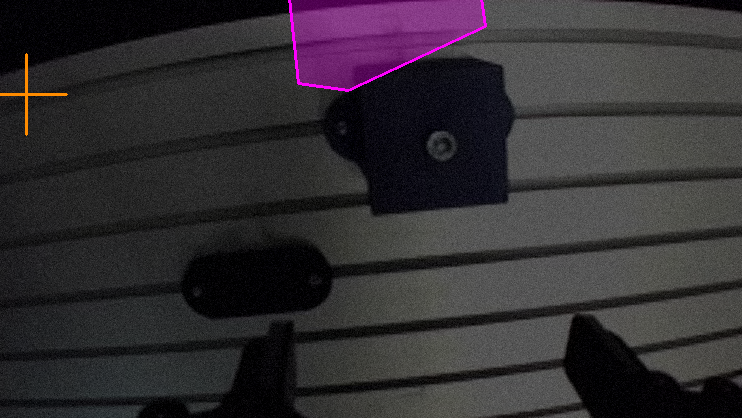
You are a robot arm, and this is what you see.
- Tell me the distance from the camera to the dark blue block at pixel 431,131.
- 28 centimetres
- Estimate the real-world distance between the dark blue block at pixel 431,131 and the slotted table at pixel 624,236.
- 20 centimetres
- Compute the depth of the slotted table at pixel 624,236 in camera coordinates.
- 37 centimetres
